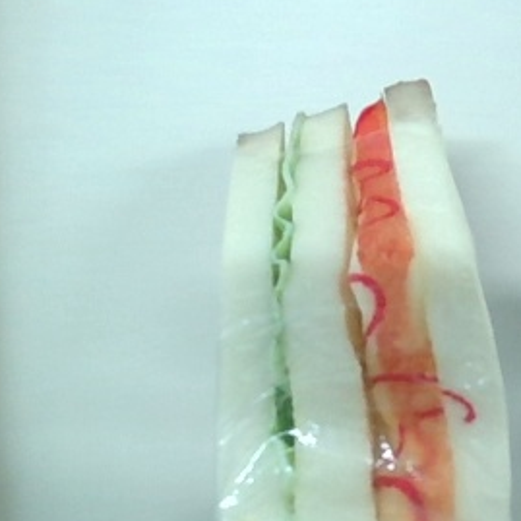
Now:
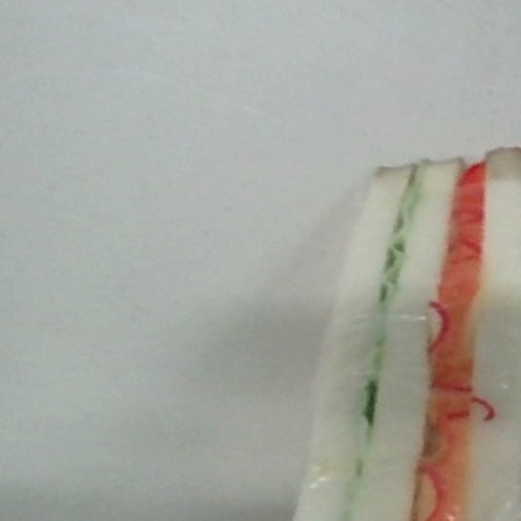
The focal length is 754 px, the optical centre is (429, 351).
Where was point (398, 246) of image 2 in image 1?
moved
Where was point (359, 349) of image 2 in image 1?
moved
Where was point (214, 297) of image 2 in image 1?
hidden
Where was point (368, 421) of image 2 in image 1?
moved
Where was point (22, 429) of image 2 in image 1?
[214, 396]
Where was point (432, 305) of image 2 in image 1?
moved
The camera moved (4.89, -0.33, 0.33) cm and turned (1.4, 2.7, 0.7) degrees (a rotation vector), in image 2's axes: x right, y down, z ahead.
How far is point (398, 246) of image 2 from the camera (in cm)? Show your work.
In image 1: it moved, so can't triangulate
Depth ≈ 19.0 cm
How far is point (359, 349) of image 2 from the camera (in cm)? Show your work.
In image 1: it moved, so can't triangulate
Depth ≈ 16.6 cm
